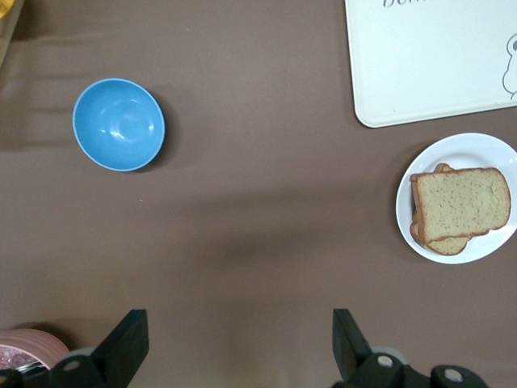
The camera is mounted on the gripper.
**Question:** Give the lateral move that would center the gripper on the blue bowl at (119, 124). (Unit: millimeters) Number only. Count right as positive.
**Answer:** -220

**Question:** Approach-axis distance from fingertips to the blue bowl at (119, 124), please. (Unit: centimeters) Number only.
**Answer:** 35.3

